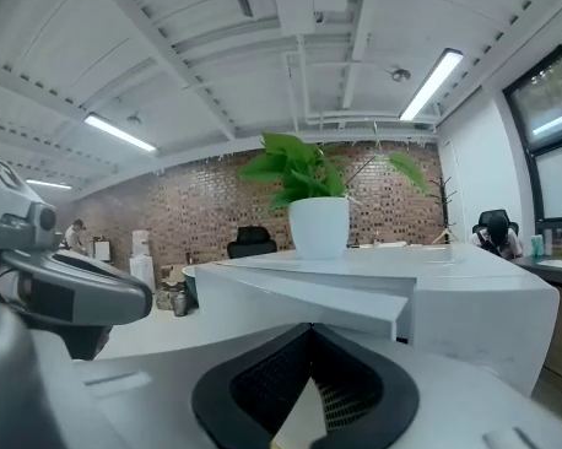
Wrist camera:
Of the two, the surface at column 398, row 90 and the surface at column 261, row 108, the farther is the surface at column 261, row 108.
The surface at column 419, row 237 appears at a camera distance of 2.31 m.
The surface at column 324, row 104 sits 2.44 m from the camera.
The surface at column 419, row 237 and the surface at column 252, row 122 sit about 3.20 m from each other.
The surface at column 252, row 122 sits 2.88 m from the camera.
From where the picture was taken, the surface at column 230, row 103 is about 2.41 m away.
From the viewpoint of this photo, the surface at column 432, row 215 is 2.28 m away.
